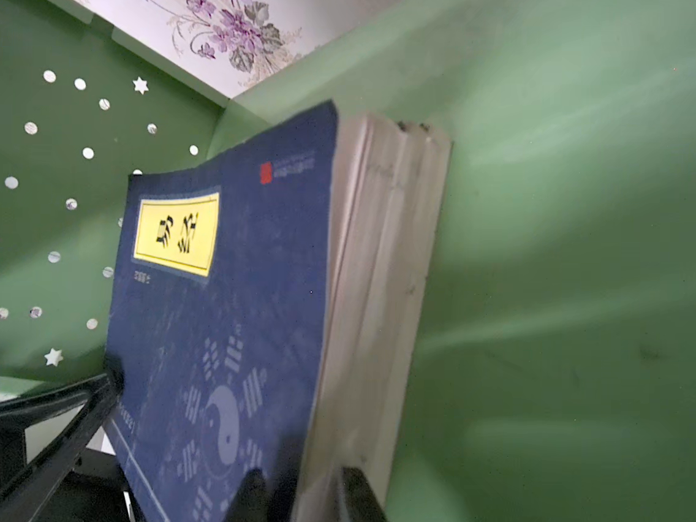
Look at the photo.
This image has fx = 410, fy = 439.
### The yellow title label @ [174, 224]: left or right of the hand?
Left

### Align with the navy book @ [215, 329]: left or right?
Left

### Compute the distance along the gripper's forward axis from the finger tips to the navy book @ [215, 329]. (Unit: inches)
2.0 in

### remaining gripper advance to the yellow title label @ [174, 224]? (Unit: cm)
11.4 cm

